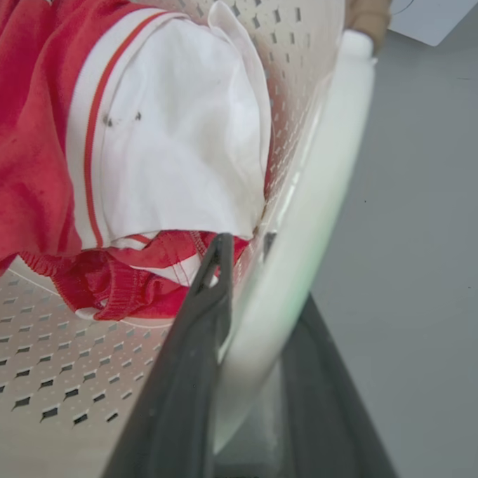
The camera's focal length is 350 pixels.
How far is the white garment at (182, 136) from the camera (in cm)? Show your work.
True size ≈ 12.0 cm
Edges: (182, 229), (183, 19)
Apparent size = √((183 − 182)² + (229 − 19)²) = 210 px
Depth = focal length × true size / apparent size = 350 × 12.0 / 210 = 20.0 cm
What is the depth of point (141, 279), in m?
0.22
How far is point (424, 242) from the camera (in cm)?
32.1
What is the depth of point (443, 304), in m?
0.32
